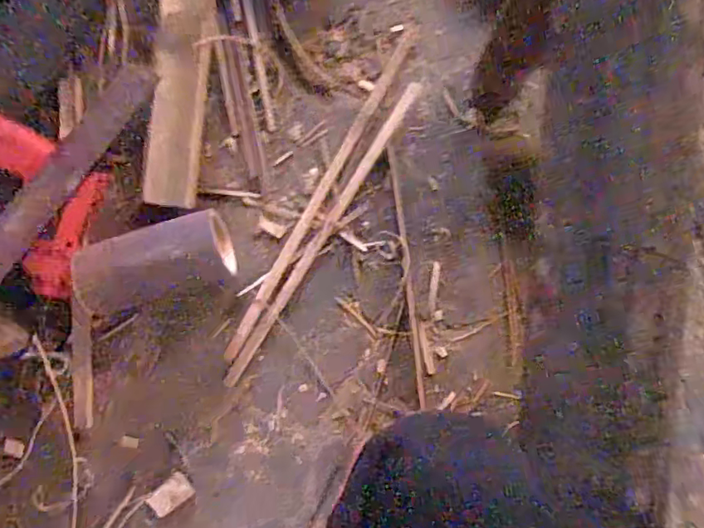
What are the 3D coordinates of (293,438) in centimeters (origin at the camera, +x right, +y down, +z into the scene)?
(-7.0, 21.0, 65.8)

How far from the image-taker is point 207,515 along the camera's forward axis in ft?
2.176

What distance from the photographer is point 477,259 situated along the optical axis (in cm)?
65.5

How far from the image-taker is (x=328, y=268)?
2.114 feet

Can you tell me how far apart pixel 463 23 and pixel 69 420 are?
0.653 m

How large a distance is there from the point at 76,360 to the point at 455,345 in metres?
0.440

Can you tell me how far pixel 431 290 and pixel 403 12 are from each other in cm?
32.8

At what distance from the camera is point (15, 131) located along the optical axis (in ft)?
1.925

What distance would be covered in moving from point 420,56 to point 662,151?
29.8cm

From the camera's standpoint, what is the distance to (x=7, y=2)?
0.576 m

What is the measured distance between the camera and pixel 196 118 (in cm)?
63.4

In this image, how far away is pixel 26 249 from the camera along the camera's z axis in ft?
1.926

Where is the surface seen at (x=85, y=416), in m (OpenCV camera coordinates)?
(-0.311, 0.178, 0.641)

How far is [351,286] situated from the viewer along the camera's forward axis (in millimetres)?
645

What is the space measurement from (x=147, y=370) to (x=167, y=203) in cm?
19.8

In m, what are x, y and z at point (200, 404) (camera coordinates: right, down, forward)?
(-0.182, 0.169, 0.659)

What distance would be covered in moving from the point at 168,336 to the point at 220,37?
13.89 inches

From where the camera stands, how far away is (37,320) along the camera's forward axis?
0.627 m
